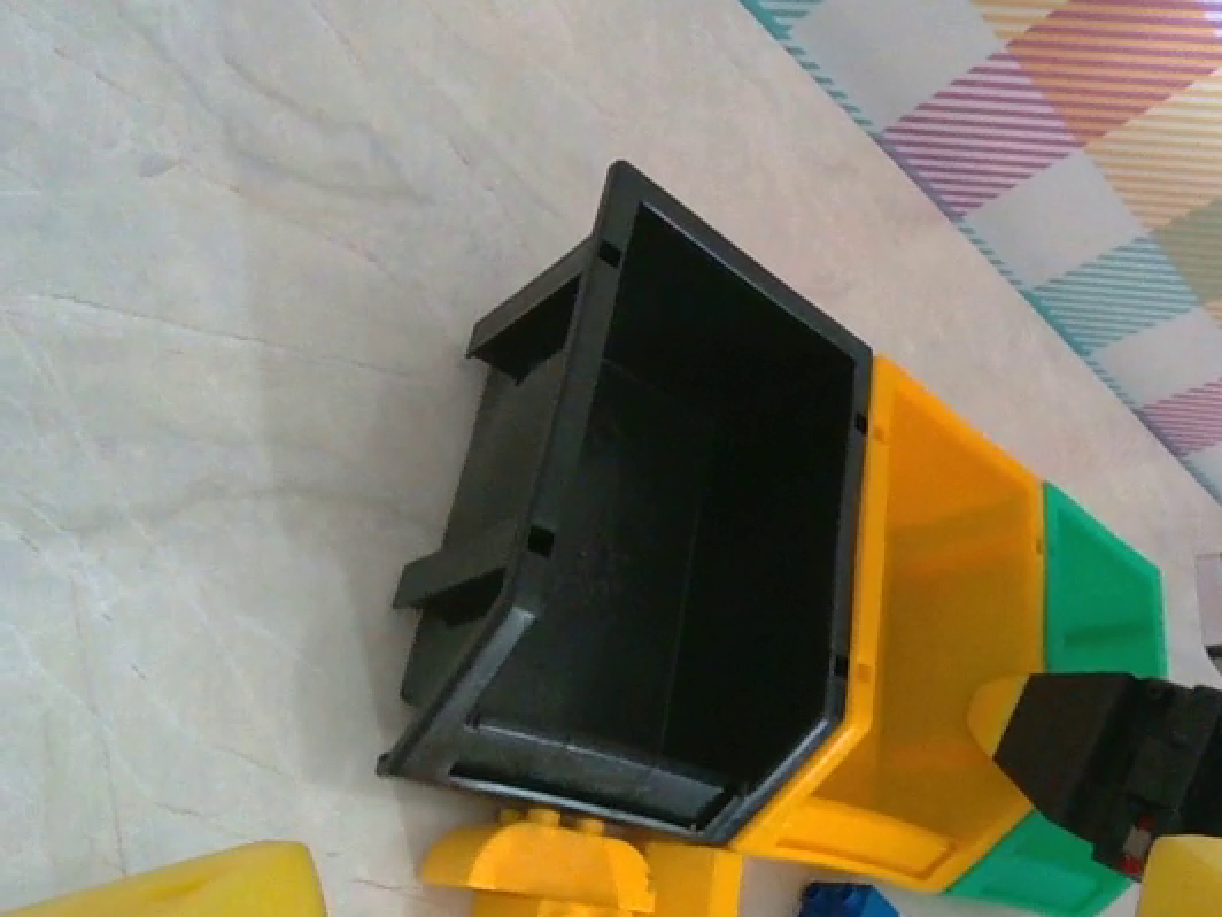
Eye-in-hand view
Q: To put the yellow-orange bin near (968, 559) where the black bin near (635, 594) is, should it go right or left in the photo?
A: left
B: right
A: A
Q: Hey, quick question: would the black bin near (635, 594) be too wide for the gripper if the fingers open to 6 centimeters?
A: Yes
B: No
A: A
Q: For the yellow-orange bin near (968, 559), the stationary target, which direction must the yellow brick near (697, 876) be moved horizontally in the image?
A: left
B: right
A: B
